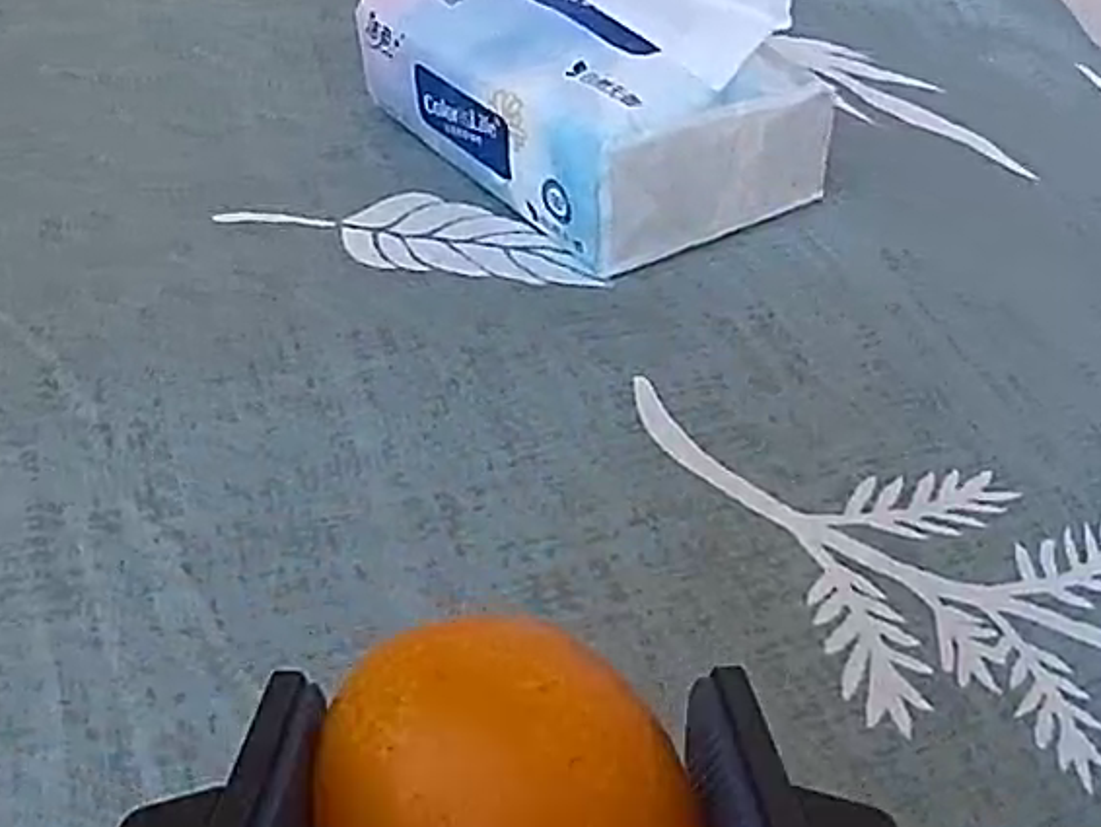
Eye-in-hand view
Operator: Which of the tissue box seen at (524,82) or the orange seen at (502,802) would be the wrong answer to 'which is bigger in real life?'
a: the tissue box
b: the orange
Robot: b
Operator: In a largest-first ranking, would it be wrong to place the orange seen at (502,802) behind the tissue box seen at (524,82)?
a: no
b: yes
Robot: a
